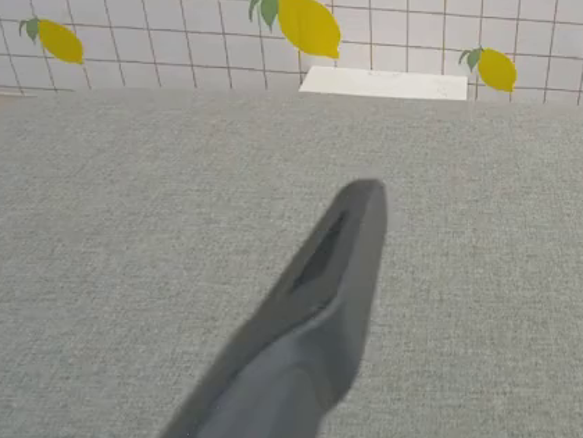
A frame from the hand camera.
[request] Could you estimate how far the point at (469, 220) is from the camera?
[reply] 29.3 cm
[request] Estimate how far from the lens the point at (403, 277) is.
[reply] 27.1 cm
[request] Assess if the point at (0, 394) is at a larger distance from the camera than the point at (72, 141). Write 1 for yes and 0 for no.
[reply] 0
[request] Work out how far the point at (504, 198) is from the camera's viewpoint.
[reply] 30.4 cm
